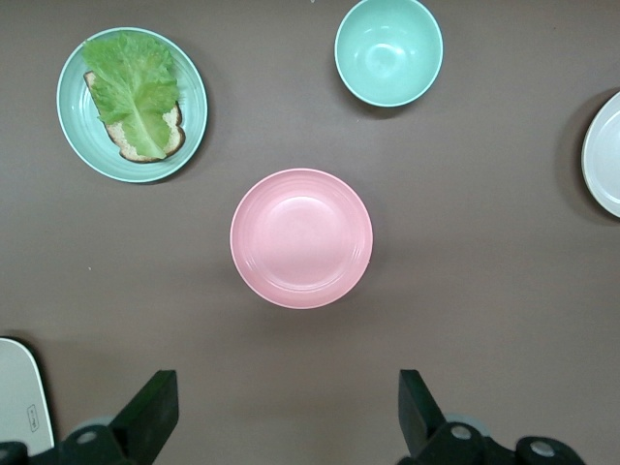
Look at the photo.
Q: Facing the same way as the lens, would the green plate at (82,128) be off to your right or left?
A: Left
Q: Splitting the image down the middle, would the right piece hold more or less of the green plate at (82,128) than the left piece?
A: Less
